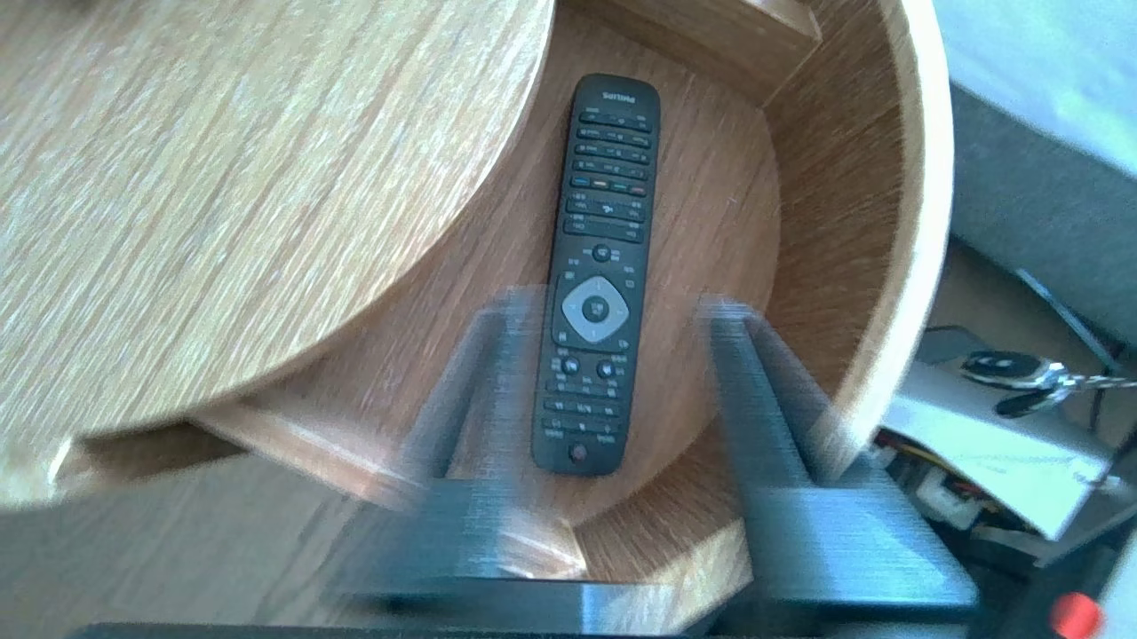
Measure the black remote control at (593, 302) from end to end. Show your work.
Actual span ≈ 21.5 cm
Edges: (574, 474), (620, 77)
Apparent span = √((620 - 574)² + (474 - 77)²) = 400 px
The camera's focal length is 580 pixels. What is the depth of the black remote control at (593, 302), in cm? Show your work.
Depth = focal length · actual span / apparent span = 580 · 21.5 / 400 = 31.2 cm
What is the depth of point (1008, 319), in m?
0.78
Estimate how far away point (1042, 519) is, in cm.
52.5
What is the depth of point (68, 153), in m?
0.20
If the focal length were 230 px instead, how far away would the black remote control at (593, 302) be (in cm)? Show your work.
Depth = focal length · actual span / apparent span = 230 · 21.5 / 400 = 12.4 cm
